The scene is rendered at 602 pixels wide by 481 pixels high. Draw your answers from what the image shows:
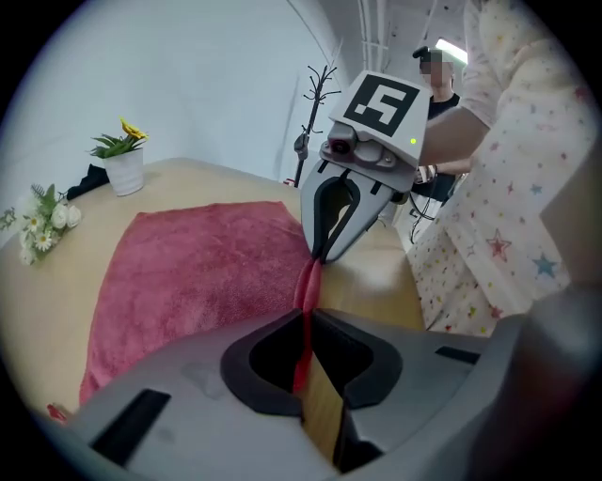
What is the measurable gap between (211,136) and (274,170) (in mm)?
813

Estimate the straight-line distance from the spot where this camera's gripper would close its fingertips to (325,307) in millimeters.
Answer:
35

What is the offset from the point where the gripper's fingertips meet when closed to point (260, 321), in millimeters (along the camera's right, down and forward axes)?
(-35, -3, -31)

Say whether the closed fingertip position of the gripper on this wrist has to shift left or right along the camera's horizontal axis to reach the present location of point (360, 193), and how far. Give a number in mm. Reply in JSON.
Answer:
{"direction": "right", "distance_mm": 47}

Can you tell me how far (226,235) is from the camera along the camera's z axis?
16.6 centimetres

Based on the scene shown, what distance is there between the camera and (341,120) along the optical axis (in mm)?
105

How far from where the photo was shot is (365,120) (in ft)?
0.306

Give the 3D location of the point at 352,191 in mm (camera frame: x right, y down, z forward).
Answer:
(48, -49, 134)

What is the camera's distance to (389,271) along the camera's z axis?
0.650 ft

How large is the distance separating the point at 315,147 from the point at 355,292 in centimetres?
195.8

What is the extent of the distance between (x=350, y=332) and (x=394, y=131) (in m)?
0.144

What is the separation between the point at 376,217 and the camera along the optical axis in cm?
12.7

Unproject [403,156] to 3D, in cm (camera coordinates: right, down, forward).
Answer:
(8.4, -7.1, 9.4)

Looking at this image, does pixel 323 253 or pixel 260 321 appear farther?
pixel 323 253

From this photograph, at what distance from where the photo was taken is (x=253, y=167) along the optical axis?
3.666 ft

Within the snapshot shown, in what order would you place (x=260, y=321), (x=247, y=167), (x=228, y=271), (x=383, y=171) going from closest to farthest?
(x=260, y=321) < (x=383, y=171) < (x=228, y=271) < (x=247, y=167)

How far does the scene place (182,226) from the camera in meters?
0.164

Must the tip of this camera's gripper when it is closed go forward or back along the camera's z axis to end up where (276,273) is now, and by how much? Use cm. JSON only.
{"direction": "forward", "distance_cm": 3.7}

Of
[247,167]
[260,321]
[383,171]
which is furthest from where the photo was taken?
[247,167]

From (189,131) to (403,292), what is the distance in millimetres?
1031

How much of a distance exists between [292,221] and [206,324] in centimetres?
17.6

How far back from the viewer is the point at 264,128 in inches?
38.73

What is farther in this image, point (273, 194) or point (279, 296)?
point (273, 194)

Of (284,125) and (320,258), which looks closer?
(320,258)

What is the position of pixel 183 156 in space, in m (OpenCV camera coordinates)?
(-0.641, -0.450, 0.558)

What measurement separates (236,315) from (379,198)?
171 mm

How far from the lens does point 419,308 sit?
0.496 ft
